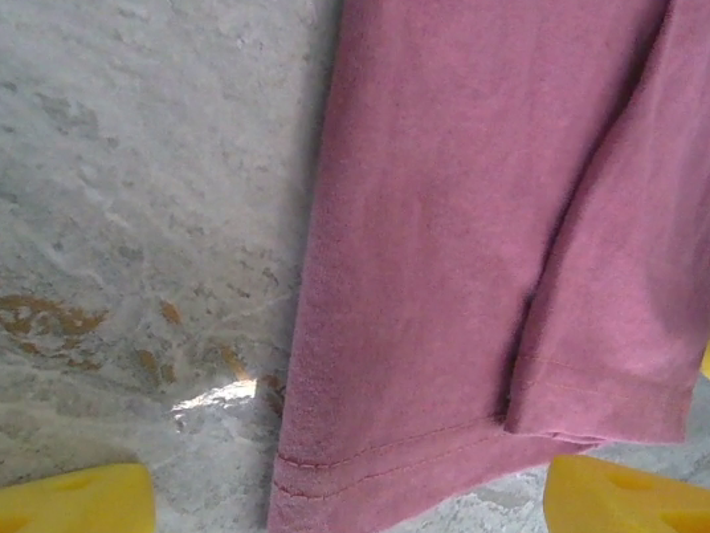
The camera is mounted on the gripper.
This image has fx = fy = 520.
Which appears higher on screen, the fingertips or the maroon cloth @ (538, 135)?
In the picture, the maroon cloth @ (538, 135) appears higher than the fingertips.
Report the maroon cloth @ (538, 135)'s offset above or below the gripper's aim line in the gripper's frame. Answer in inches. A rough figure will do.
Move the gripper 2 inches up.
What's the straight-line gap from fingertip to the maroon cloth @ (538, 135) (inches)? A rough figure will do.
Something like 4 inches.
